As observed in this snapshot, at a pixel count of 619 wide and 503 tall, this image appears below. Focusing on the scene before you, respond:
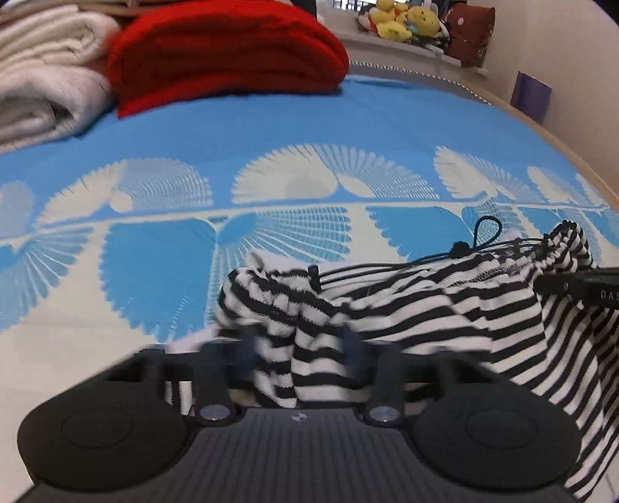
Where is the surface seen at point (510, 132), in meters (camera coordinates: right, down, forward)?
(0.665, -0.412, 0.679)

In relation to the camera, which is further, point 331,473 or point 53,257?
point 53,257

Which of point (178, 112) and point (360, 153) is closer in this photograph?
point (360, 153)

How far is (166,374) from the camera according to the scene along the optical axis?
0.076 m

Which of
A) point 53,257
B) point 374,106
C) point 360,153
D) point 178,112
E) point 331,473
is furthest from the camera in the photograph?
point 374,106

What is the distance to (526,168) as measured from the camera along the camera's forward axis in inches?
19.62

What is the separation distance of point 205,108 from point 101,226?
14.92 inches

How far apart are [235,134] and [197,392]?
1.470 feet

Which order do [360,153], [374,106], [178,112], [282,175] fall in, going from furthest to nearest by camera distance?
[374,106] → [178,112] → [360,153] → [282,175]

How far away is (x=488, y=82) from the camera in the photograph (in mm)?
1057

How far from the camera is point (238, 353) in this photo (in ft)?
0.312

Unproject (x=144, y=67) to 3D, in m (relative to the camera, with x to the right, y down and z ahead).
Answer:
(-0.341, -0.419, 0.451)

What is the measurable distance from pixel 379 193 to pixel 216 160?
22.5 centimetres

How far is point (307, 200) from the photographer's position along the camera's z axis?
0.324m

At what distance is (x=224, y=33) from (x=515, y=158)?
0.710 metres

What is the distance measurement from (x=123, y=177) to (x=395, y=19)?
4.405ft

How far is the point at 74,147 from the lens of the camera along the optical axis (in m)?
0.421

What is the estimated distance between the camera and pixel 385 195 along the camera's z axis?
34.6 centimetres

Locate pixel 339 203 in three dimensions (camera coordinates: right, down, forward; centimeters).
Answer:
(4.3, -6.6, 32.6)

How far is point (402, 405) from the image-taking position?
62 millimetres

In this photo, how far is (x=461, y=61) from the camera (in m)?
1.010

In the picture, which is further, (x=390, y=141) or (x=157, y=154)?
(x=390, y=141)

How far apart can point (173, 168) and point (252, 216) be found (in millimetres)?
161
